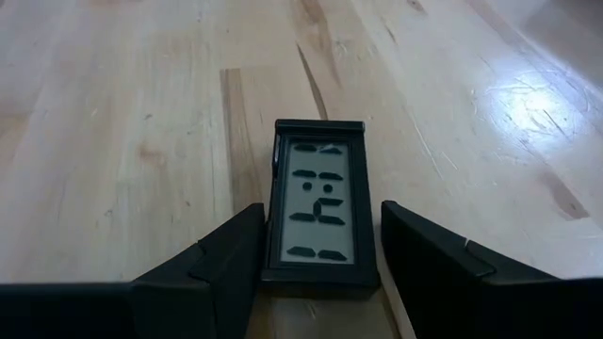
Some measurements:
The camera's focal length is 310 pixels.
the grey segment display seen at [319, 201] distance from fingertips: 9 mm
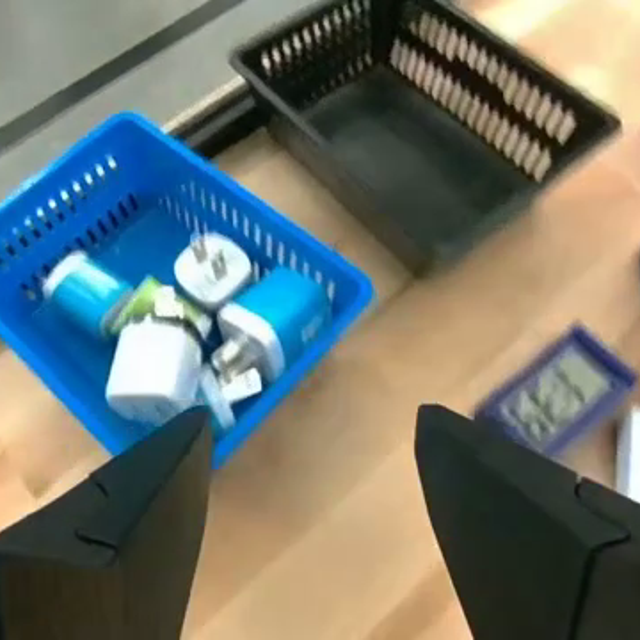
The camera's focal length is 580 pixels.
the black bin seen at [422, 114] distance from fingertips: 266 mm
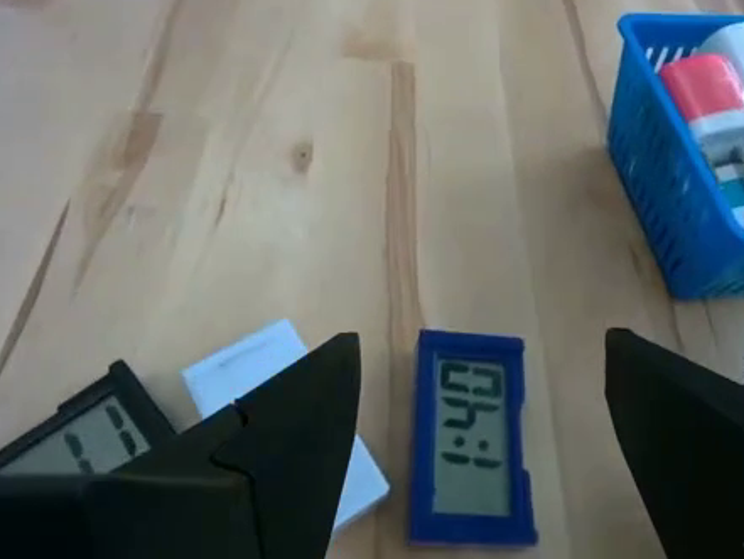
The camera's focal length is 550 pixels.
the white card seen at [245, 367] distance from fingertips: 87 mm
